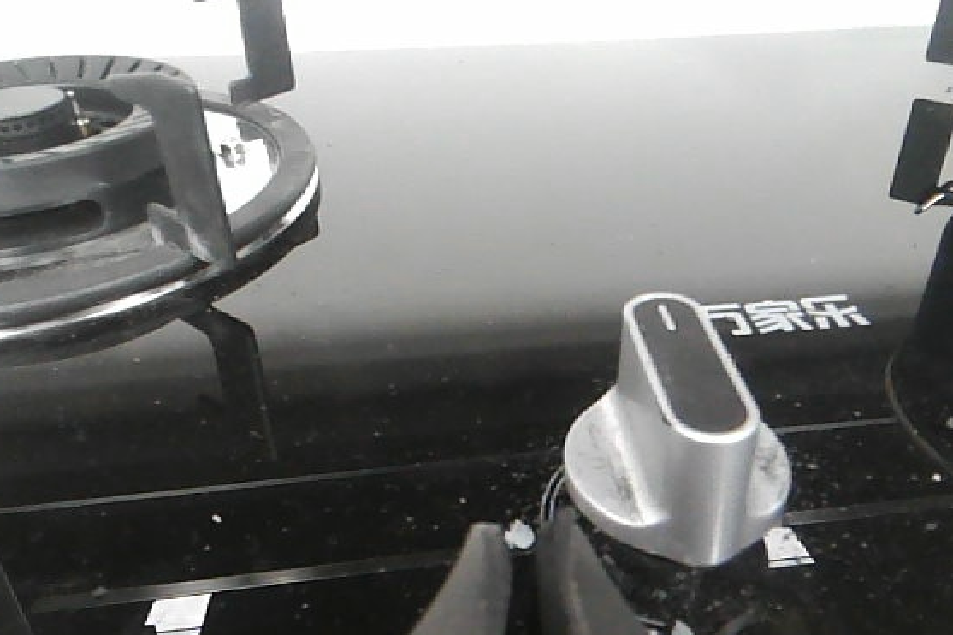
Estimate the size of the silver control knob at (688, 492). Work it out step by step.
Actual span ≈ 4.0 cm
Endpoints: (618, 369), (727, 559)
Apparent span = √((727 − 618)² + (559 − 369)²) = 219 px
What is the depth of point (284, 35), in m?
0.33
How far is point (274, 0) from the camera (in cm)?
32.2
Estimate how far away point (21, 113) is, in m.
0.27
